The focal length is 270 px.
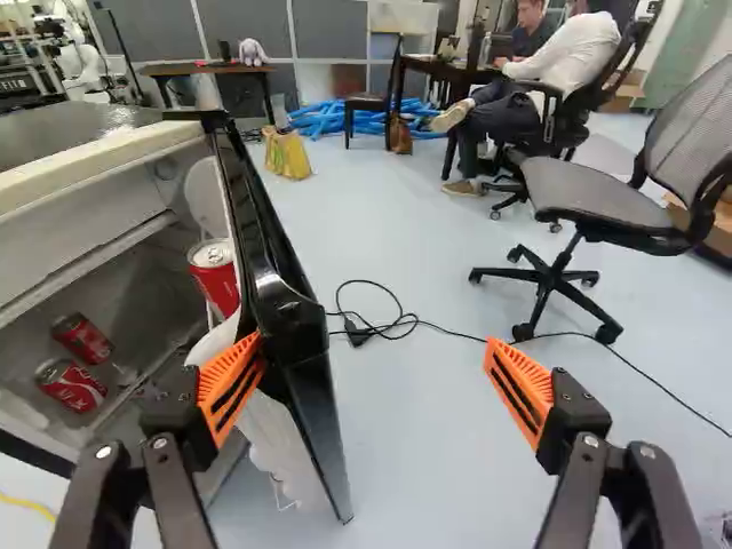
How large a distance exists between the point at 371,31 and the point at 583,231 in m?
3.619

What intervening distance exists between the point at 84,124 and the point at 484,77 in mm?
2228

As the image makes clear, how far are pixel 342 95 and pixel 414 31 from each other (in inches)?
45.46

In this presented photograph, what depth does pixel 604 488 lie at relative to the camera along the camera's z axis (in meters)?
0.104

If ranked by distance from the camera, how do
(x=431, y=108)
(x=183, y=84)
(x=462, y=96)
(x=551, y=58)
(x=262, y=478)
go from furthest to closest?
1. (x=431, y=108)
2. (x=183, y=84)
3. (x=462, y=96)
4. (x=551, y=58)
5. (x=262, y=478)

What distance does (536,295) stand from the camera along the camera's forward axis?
1.341 meters

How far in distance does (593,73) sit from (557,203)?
3.698 ft

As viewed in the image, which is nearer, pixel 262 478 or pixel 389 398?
pixel 262 478

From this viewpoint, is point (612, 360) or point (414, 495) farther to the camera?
point (612, 360)

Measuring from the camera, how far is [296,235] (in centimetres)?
165.8

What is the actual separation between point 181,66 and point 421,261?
2.762m

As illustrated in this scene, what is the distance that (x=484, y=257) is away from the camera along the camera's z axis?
156.0 cm

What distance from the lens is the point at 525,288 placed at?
1386 mm

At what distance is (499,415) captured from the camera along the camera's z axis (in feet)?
2.978

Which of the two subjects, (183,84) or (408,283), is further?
(183,84)

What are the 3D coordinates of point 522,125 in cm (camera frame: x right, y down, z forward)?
(85.7, -94.9, 159.7)

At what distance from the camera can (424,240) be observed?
5.469ft

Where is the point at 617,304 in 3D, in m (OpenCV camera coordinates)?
(1.182, 0.093, 1.328)

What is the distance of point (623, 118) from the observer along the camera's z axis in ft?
16.192

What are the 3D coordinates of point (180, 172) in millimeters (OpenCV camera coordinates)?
(-361, -209, 496)

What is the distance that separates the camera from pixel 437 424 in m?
0.878

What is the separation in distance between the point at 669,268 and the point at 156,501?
7.673 feet

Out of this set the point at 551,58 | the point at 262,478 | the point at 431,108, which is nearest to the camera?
the point at 262,478
